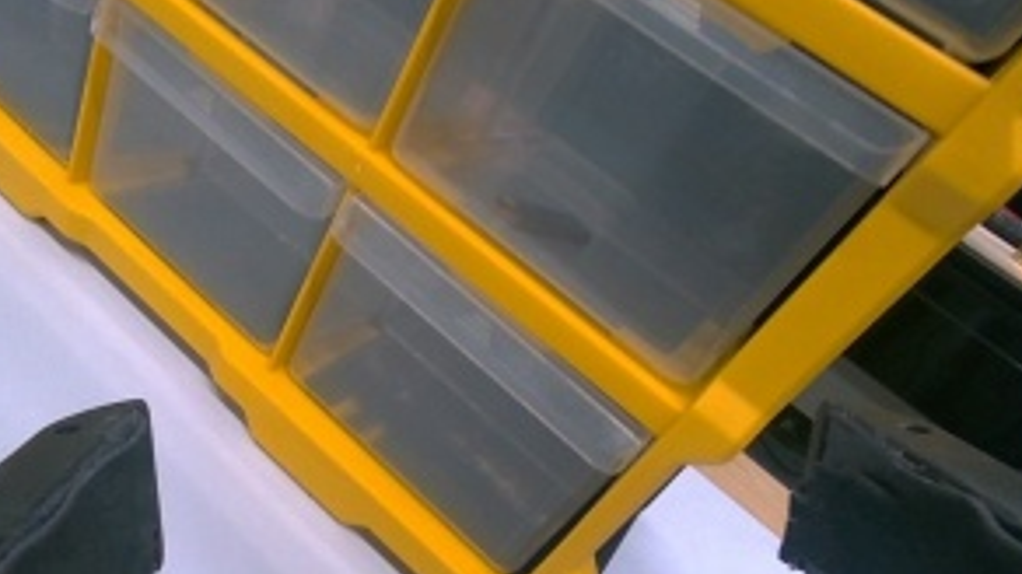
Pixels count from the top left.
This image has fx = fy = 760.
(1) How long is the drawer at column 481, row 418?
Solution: 111mm
